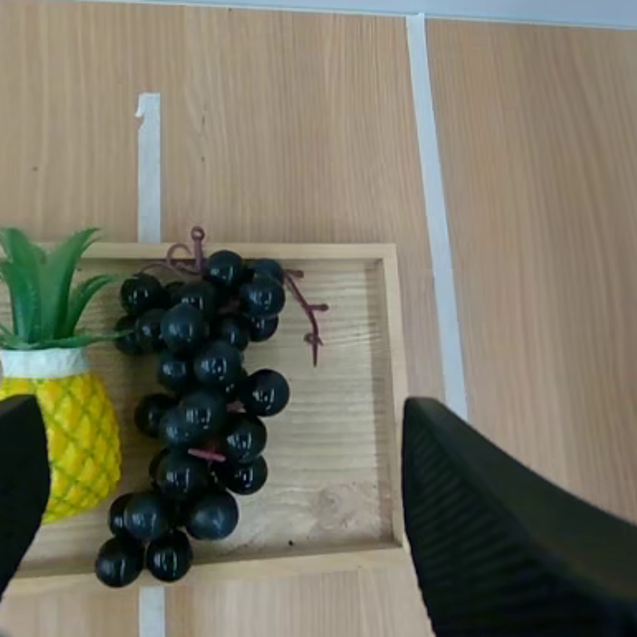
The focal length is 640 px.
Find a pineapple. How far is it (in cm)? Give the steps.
Location: (40, 353)
Opposite edges: (45, 252), (53, 521)
Span in the image = √((53 - 45)² + (521 - 252)²) = 269 px
True span ≈ 11.2 cm
Depth = focal length × true span / span in the image = 640 × 11.2 / 269 = 26.6 cm
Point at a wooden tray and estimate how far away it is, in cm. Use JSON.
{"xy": [327, 514], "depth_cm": 32.2}
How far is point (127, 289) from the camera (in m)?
0.301
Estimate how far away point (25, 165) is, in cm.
34.5
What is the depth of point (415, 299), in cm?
36.2
